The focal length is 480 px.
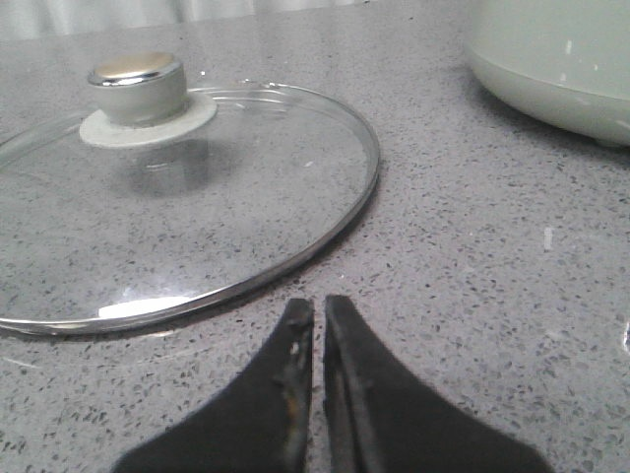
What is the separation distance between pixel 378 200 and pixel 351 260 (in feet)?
0.156

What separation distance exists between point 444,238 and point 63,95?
1.153ft

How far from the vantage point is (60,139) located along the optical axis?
335 mm

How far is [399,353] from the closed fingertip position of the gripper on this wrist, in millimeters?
60

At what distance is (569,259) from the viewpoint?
0.647ft

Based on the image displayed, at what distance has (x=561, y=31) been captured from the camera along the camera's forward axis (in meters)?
0.228

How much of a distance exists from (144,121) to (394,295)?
144 millimetres

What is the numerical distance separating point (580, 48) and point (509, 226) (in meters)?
0.088

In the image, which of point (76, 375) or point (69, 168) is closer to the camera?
point (76, 375)

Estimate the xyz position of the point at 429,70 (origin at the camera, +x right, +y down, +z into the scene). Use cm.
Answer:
(9.1, -11.7, 38.9)

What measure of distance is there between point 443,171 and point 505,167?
3.2 cm

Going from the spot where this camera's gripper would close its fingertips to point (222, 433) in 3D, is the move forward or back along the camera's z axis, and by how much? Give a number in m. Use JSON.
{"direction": "back", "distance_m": 0.057}

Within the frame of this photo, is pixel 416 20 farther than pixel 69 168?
Yes

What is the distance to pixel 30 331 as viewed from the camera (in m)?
0.189

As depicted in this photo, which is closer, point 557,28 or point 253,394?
point 253,394

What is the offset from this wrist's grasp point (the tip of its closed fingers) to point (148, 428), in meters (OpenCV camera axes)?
(-0.052, 0.033, 0.036)

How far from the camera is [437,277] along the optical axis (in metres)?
0.195

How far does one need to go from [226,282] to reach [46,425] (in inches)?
3.08

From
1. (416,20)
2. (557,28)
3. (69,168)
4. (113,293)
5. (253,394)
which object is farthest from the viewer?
(416,20)

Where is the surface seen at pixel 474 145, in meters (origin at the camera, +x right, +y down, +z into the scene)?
(0.092, -0.041, 0.280)

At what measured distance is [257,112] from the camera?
348 millimetres

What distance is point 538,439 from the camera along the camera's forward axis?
5.46 inches

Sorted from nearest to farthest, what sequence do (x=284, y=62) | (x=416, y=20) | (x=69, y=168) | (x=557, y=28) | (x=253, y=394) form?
1. (x=253, y=394)
2. (x=557, y=28)
3. (x=69, y=168)
4. (x=284, y=62)
5. (x=416, y=20)

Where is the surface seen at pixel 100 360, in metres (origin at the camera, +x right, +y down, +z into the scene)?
(-0.077, 0.051, 0.176)

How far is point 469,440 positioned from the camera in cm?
5.7

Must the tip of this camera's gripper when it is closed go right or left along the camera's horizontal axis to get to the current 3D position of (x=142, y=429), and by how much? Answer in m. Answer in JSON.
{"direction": "left", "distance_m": 0.054}

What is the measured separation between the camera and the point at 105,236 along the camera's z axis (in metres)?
0.238
